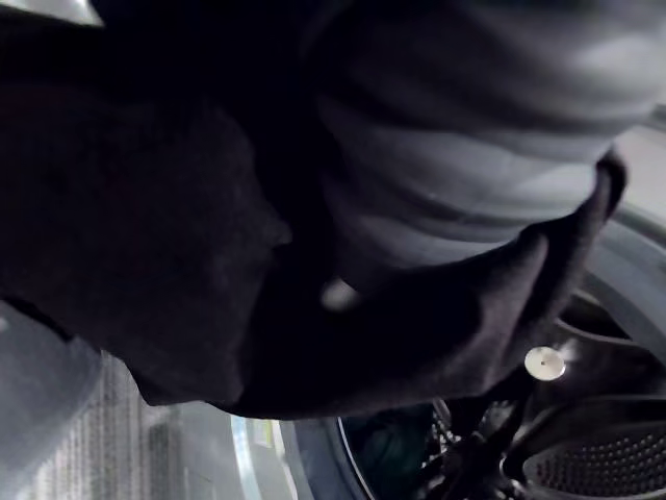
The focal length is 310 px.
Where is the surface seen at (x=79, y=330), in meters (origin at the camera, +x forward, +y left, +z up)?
(0.088, 0.073, -0.020)

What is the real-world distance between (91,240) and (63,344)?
10.1 cm

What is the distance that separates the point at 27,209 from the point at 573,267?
0.133 m

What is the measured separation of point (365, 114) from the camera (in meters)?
0.056

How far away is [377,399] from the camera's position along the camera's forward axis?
7.9 cm

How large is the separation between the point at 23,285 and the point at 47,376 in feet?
0.307

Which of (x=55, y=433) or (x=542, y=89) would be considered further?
(x=55, y=433)

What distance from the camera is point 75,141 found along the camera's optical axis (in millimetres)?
71

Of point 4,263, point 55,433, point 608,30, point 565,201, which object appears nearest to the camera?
point 608,30

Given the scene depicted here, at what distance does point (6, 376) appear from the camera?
132 mm

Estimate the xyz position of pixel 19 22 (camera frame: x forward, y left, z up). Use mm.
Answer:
(74, 79, 59)

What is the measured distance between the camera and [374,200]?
67mm

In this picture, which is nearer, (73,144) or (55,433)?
(73,144)

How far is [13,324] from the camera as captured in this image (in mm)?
131

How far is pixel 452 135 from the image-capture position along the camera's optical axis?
0.183ft

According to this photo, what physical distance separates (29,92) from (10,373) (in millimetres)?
126

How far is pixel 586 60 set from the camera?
42 millimetres

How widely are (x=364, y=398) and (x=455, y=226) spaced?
0.049m

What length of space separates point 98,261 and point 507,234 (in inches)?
3.99

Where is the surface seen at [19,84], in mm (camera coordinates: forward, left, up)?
(73, 76, 42)

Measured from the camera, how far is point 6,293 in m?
0.083

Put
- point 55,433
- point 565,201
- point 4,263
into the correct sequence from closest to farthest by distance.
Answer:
point 565,201
point 4,263
point 55,433

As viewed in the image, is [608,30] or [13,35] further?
[13,35]
